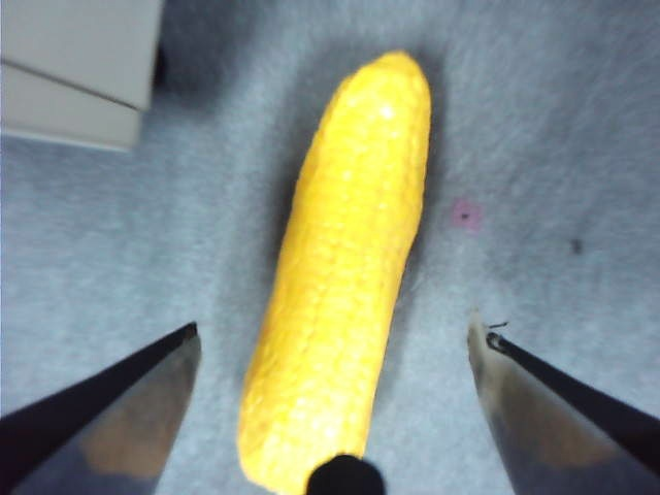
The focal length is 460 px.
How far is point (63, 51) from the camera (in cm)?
9.5
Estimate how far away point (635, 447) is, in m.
0.07
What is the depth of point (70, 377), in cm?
17.7
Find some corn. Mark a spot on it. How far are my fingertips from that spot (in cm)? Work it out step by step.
Where the fingertips would meet: at (337, 335), depth ≈ 13.4 cm
Corn: at (352, 229), depth ≈ 12.9 cm
Forward = object depth - fingertip depth = 12.9 - 13.4 = -0.5 cm
Right of the fingertips ≈ 0.4 cm
Down from the fingertips ≈ -3.0 cm
Total distance = sqrt(forward^2 + right^2 + down^2) = sqrt((-0.5)^2 + 0.4^2 + (-3.0)^2) = 3.1 cm
